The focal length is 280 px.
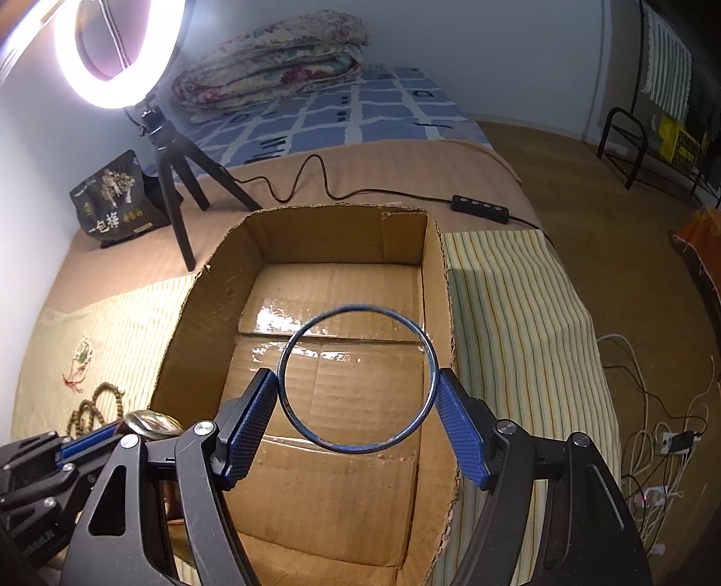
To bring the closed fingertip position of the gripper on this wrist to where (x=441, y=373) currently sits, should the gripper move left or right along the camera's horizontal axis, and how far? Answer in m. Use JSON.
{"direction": "right", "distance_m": 0.035}

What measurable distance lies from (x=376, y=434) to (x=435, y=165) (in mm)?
353

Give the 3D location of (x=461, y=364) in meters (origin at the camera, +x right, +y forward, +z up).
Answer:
(0.078, 0.188, -0.047)

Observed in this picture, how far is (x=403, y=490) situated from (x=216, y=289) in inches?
7.98

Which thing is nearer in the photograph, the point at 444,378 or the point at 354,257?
the point at 444,378

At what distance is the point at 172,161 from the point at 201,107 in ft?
2.812

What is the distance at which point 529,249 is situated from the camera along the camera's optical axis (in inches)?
9.49

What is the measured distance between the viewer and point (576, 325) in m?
0.188

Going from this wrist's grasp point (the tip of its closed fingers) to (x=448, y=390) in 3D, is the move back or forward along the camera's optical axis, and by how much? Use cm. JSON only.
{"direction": "back", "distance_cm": 3.1}

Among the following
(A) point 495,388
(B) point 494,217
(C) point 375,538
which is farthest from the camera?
(B) point 494,217

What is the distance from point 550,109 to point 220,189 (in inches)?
69.85

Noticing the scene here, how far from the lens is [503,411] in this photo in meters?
0.165

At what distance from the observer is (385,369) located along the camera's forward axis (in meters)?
0.194

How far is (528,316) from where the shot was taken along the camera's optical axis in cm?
20.0

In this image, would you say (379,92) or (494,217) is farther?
(379,92)

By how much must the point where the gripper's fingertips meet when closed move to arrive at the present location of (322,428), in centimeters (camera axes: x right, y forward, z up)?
(-2.3, 4.6, -5.1)

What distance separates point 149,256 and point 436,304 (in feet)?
1.328

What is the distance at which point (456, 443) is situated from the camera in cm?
8.2

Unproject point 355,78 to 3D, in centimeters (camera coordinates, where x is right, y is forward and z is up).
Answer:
(0.1, 78.3, 81.6)

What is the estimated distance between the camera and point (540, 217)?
73.5 cm

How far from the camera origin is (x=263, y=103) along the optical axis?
770 mm

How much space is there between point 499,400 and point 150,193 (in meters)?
0.506

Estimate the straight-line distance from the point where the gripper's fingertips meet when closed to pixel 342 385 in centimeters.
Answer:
6.7

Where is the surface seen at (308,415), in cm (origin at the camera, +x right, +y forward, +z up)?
(-3.3, 18.1, -8.1)

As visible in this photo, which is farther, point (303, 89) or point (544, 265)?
point (303, 89)

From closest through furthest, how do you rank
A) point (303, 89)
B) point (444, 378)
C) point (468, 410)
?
point (468, 410), point (444, 378), point (303, 89)

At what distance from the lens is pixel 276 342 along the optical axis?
0.217m
